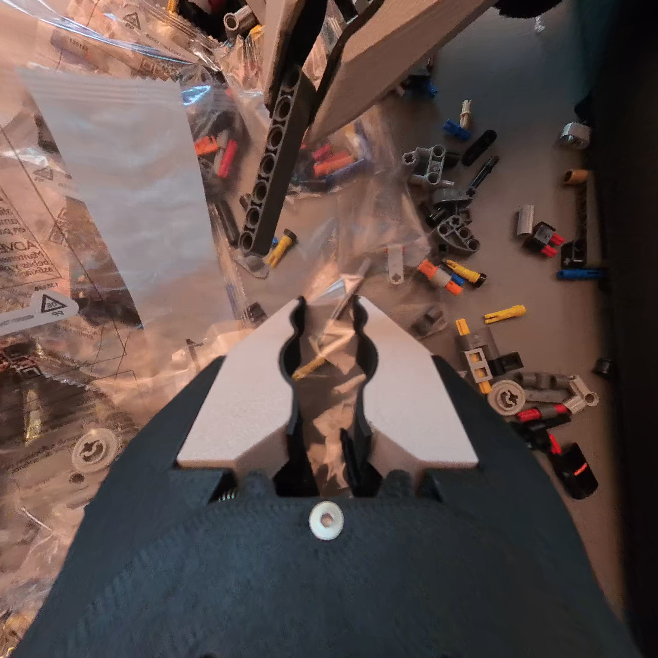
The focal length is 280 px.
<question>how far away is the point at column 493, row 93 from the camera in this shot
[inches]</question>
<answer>6.4 inches</answer>
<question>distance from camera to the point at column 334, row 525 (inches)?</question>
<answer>2.0 inches</answer>
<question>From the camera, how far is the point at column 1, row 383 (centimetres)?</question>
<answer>12.7 centimetres</answer>
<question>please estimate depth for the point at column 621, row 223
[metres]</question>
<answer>0.140 metres</answer>
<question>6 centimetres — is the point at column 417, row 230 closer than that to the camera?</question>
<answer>no</answer>
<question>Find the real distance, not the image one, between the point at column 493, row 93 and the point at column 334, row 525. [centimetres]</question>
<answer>22.9 centimetres</answer>
